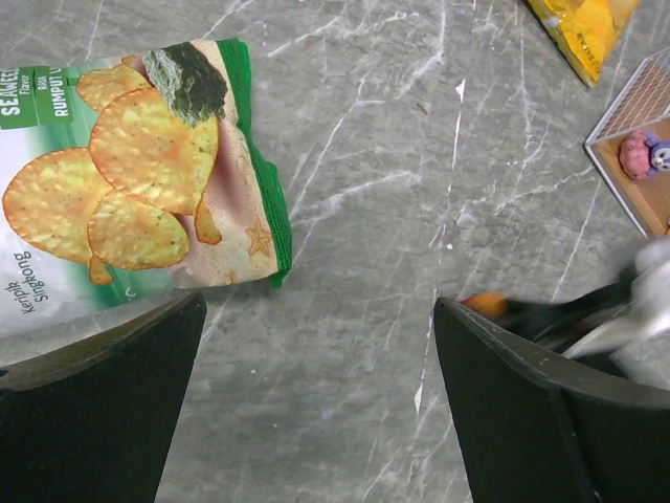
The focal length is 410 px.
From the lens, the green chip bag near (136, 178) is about 20.3 cm away.
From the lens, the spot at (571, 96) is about 47.6 cm away.
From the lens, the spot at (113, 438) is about 9.0 cm away.
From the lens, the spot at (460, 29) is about 41.9 cm away.
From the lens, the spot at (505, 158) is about 42.4 cm away.
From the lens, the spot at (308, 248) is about 33.1 cm away.
